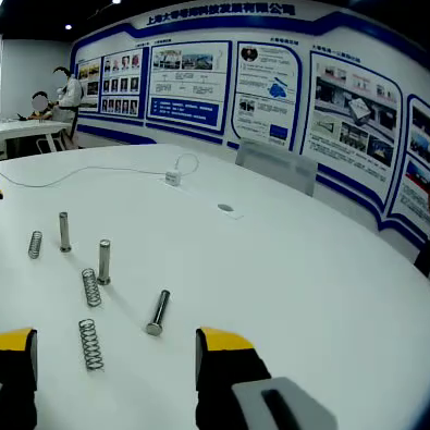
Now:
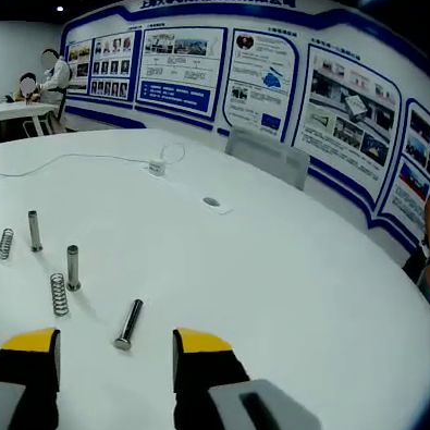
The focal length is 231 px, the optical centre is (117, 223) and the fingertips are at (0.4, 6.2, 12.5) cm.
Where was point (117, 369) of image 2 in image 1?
[146, 355]
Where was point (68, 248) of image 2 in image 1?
[100, 243]
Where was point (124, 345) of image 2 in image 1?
[155, 330]
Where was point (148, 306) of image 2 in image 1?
[174, 296]
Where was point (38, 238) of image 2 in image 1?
[67, 239]
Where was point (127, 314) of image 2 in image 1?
[156, 303]
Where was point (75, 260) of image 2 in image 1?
[108, 253]
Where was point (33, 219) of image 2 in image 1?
[63, 220]
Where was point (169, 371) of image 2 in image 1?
[192, 369]
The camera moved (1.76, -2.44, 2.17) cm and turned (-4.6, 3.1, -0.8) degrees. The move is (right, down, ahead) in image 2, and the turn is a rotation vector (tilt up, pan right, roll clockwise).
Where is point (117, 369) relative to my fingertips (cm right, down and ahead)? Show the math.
Same point in image 1: (146, 355)
Lens distortion: too large to triangulate
Depth ≈ 17.8 cm
Right of the camera ≈ -0.1 cm
Down from the camera ≈ 13.2 cm
From the fingertips = (right, down, depth) − fingertips = (-0.1, 13.2, 17.8) − (0.4, 6.2, 12.5) = (-0.5, 7.0, 5.3) cm
Would the fingertips close on that exact spot? no
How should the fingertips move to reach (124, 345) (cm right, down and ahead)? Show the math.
Same point in image 1: (155, 330)
Lens distortion: noticeable, but triangulation still works here
Without the rotation = (155, 330) rotated by (4.6, -3.1, 0.8) degrees = (140, 308)
Disparity in y = 308 − 345 = -37 px
Pixels from centre = 308 − 223 = 85 px
Depth = (focal length × move down − pixels from centre × move ahead) ÷ disparity = (231 × (-2.44) − 85 × 2.17) ÷ (-37) = (-563.64 − 184.45) ÷ (-37) = -748.09 ÷ (-37) = 20.2 cm
Right of the camera ≈ 0.7 cm
Down from the camera ≈ 11.9 cm
From the fingertips = (right, down, depth) − fingertips = (0.7, 11.9, 20.2) − (0.4, 6.2, 12.5) = (0.3, 5.7, 7.7) cm
Would the fingertips close on that exact spot? no
